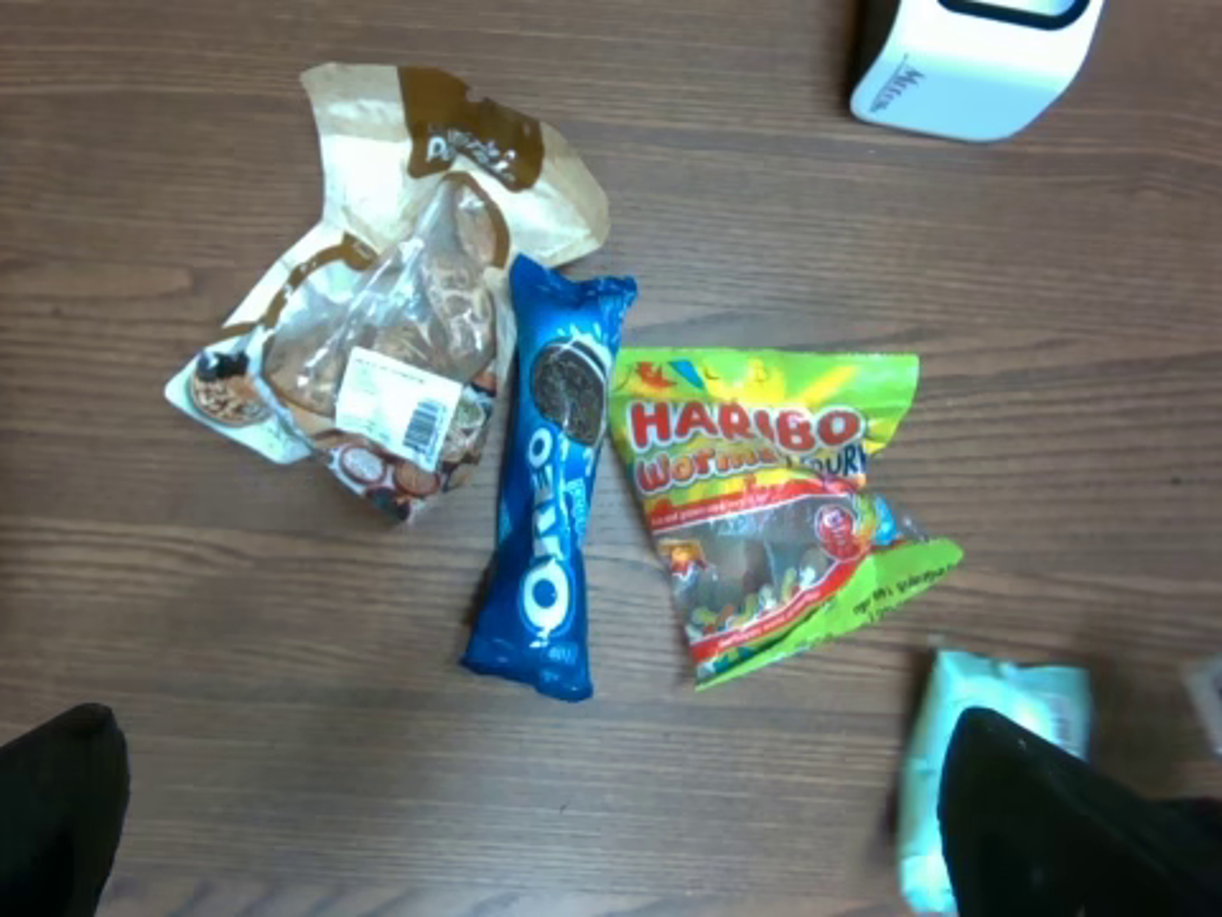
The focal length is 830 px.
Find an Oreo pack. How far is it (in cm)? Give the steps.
Pixel: (551, 485)
Edge pixels: (526, 682), (576, 281)
Span in pixels = sqrt((576 - 526)**2 + (682 - 281)**2) = 404 px
True span ~ 18.3 cm
Distance from the camera = focal length * true span / span in pixels = 830 * 18.3 / 404 = 37.6 cm
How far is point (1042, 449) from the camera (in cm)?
41.8
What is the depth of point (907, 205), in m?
0.42
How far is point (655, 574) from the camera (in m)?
0.40
